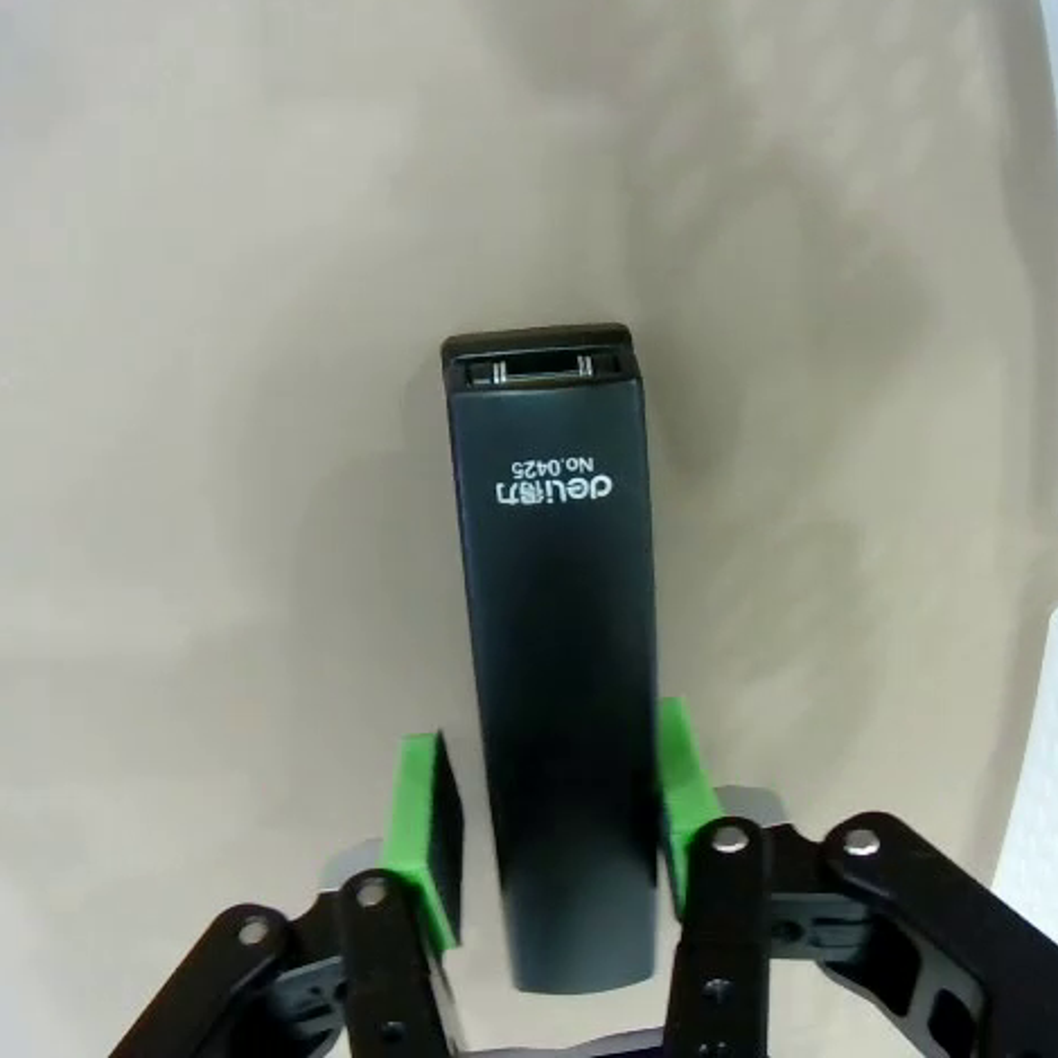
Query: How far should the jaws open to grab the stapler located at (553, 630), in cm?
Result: 2.9 centimeters
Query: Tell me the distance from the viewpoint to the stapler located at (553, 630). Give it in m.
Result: 0.130 meters
